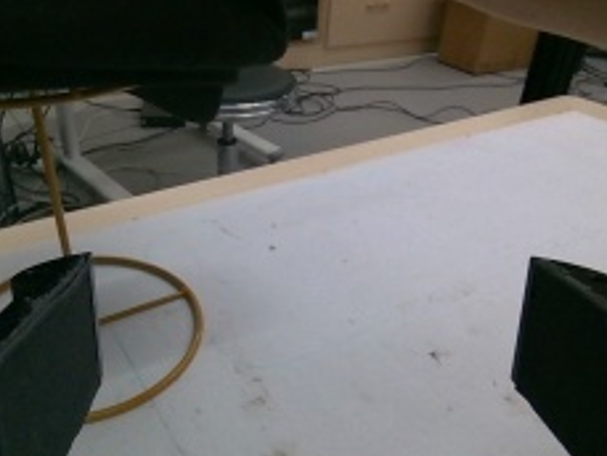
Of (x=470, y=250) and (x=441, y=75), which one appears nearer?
(x=470, y=250)

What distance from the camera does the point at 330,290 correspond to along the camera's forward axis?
423mm

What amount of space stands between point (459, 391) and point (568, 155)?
0.413 metres

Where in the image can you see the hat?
(22, 11)

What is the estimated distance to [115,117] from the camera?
7.899ft

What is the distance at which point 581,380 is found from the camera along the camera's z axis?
0.284 ft

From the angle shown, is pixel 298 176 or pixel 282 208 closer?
pixel 282 208

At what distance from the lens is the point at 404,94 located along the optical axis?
2806mm

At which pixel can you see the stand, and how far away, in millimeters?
(200, 327), 373 millimeters

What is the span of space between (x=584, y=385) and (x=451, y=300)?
34.5cm

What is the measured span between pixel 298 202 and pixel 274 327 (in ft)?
0.570

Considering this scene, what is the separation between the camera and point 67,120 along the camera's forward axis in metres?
1.786

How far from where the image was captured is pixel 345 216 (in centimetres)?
51.8

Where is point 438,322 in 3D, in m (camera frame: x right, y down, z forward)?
(0.091, 0.065, 0.401)

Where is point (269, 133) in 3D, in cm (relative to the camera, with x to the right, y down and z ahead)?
(-14.2, -36.8, 229.3)

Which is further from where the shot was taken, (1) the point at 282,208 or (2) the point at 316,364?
(1) the point at 282,208

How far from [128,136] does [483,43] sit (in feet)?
6.148

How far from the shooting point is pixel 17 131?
2121mm

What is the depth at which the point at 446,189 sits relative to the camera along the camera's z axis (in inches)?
22.62
